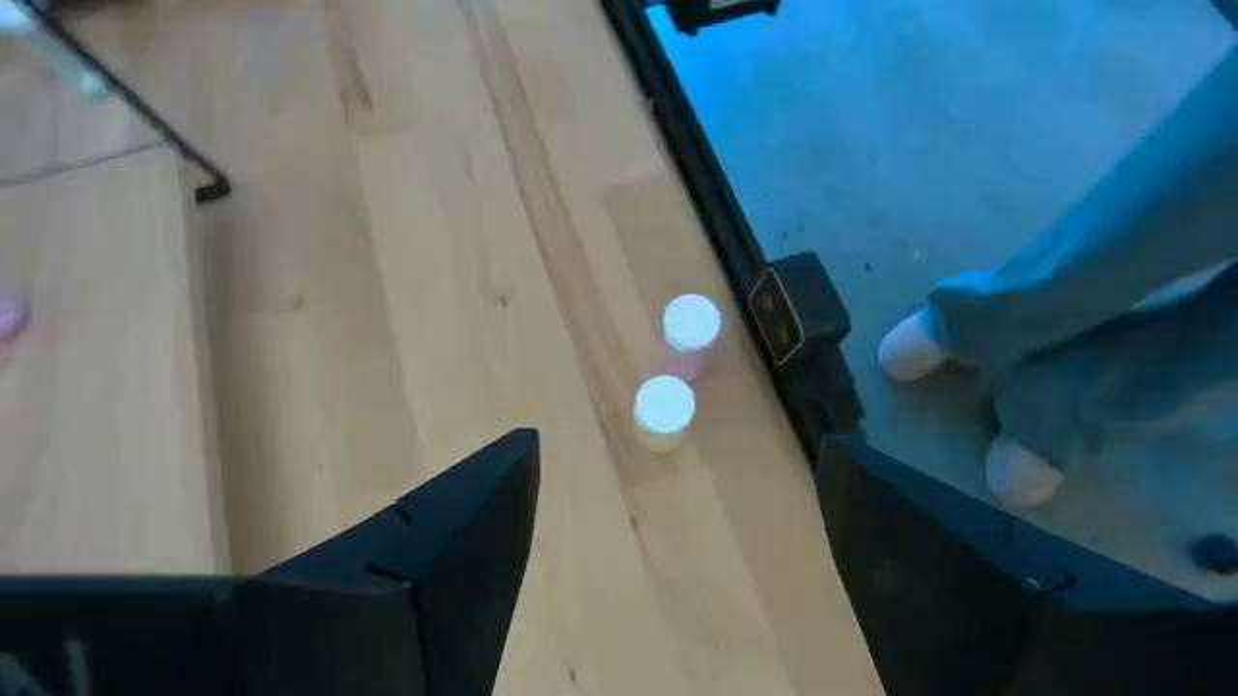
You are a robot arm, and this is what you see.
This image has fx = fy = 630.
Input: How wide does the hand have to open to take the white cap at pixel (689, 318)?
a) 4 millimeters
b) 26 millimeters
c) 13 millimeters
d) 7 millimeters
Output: b
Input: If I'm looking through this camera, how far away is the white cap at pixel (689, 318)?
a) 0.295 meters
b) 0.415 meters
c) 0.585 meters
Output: a
